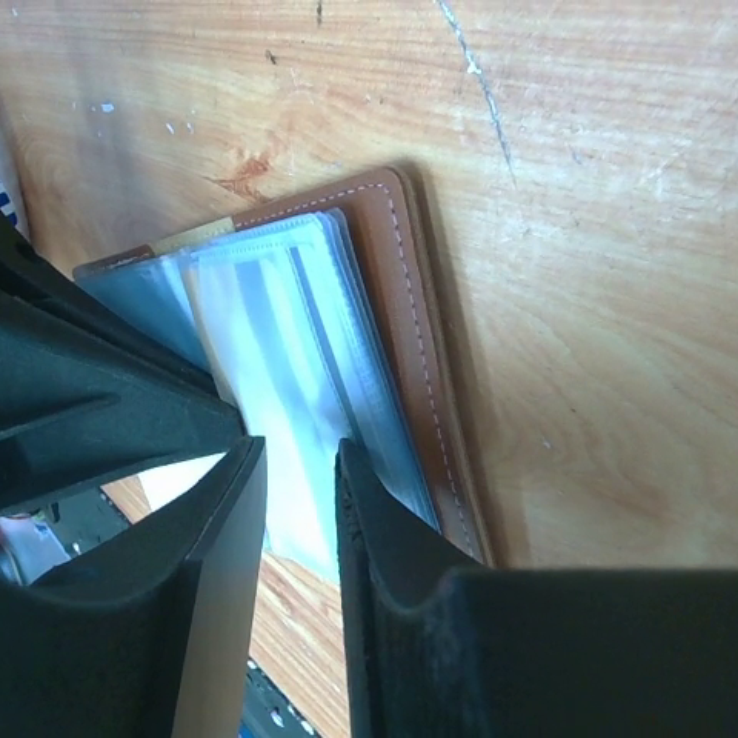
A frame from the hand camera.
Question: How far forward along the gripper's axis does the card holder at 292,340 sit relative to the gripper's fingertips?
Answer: ~20 mm

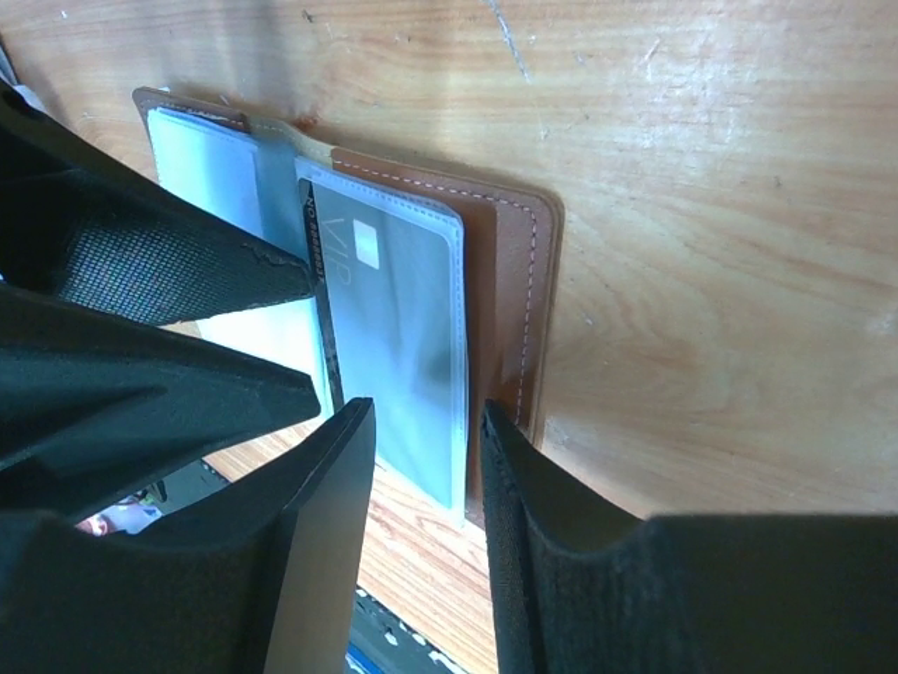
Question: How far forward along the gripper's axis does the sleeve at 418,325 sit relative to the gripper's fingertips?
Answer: ~15 mm

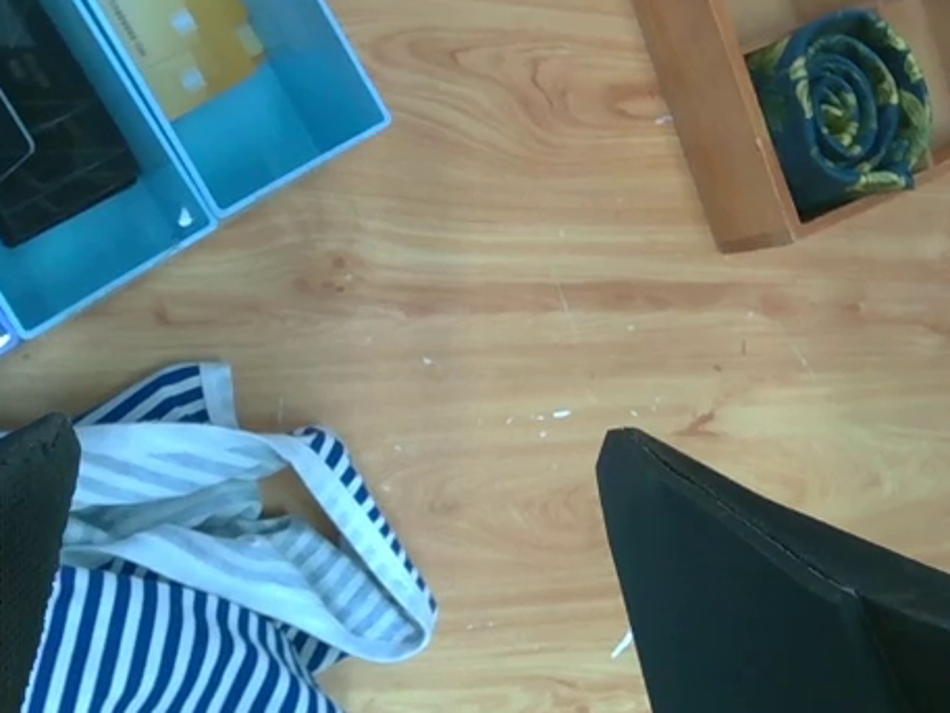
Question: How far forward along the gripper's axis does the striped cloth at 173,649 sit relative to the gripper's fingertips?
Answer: ~29 mm

